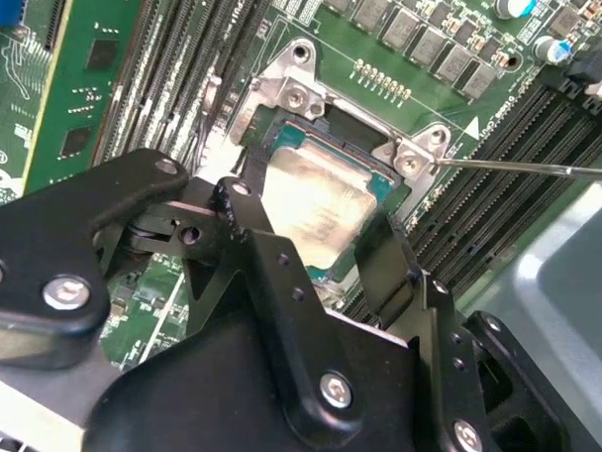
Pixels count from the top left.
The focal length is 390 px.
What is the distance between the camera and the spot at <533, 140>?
13.7 cm.
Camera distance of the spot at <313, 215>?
14.8 cm.
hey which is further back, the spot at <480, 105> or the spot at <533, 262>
The spot at <533, 262>.
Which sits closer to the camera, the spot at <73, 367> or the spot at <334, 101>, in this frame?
The spot at <73, 367>.
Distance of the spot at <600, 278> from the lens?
13.6 cm.
